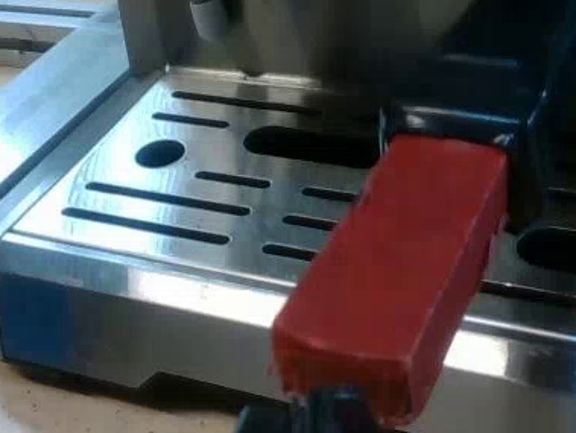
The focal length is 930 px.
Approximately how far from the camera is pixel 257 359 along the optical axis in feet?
0.927

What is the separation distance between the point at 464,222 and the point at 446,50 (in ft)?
0.150

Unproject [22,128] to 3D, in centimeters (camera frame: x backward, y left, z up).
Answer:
(-39.0, 11.1, 3.7)

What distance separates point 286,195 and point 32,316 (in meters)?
0.097

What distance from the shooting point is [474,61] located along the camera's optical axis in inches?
6.55

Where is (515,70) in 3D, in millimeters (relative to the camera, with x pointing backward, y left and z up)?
(-162, -39, 25)

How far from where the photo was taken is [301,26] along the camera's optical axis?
1.208 ft

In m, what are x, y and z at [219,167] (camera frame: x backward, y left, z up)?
(-0.339, 0.025, 0.018)

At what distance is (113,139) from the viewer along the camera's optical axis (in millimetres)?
365

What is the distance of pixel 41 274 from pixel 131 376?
0.045m

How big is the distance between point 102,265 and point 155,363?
37mm

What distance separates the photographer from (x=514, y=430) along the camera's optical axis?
0.254 meters

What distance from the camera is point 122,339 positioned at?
0.305 metres

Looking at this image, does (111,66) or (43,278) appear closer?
(43,278)

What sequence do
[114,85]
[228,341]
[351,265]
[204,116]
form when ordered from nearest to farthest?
1. [351,265]
2. [228,341]
3. [204,116]
4. [114,85]

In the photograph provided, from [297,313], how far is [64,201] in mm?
221

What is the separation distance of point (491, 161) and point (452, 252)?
0.023m

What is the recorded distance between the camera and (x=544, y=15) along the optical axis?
6.98 inches

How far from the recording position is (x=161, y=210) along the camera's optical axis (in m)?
0.322

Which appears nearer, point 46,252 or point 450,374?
point 450,374

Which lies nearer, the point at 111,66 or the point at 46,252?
the point at 46,252

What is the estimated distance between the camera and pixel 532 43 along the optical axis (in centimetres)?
16.9

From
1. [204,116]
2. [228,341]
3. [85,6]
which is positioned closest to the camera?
[228,341]
